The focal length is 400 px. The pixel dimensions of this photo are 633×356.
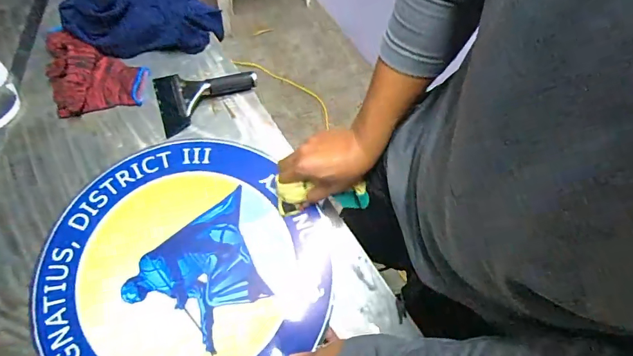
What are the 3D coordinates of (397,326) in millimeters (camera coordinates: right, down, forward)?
(118, 217, 591)

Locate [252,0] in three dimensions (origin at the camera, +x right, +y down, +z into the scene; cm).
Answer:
(-28.6, -79.5, 180.8)

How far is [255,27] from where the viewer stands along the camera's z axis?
175.6 centimetres

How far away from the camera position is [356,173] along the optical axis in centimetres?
51.4

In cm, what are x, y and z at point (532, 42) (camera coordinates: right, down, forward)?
(12.2, -7.7, 22.8)

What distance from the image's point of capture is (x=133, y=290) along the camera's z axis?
52.7 centimetres

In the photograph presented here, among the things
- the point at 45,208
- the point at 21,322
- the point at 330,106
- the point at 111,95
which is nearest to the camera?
the point at 21,322

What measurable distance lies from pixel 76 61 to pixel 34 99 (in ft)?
0.347

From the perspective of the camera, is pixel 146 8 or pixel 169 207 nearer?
pixel 169 207

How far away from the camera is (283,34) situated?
178.3cm

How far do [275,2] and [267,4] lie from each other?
40 millimetres

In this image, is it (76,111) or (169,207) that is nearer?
(169,207)

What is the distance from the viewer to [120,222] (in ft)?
1.878

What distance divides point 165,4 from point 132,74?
0.139 m

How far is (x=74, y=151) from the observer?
0.680m

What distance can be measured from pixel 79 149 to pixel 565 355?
723 mm

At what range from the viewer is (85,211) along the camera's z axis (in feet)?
1.867

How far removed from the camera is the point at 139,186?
23.03 inches

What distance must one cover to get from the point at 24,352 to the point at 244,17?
1.528 m

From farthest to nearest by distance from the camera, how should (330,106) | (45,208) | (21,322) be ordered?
(330,106) → (45,208) → (21,322)

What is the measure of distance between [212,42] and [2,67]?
0.362m

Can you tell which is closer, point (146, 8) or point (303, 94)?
point (146, 8)

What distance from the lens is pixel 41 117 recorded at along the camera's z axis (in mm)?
691
